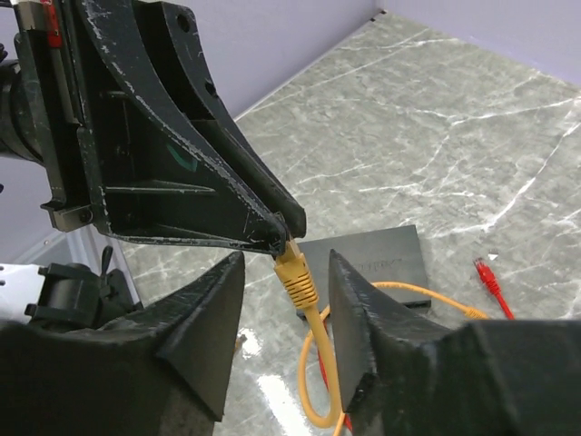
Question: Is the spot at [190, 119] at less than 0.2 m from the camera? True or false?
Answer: true

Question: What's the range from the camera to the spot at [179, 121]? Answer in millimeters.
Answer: Estimated at 142 mm.

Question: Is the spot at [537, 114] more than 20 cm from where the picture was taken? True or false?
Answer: true

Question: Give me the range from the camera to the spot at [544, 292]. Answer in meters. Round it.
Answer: Roughly 0.39 m from the viewpoint.

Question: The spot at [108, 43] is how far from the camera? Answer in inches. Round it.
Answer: That's 5 in.

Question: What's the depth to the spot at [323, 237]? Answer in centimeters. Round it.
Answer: Somewhere near 51 cm.

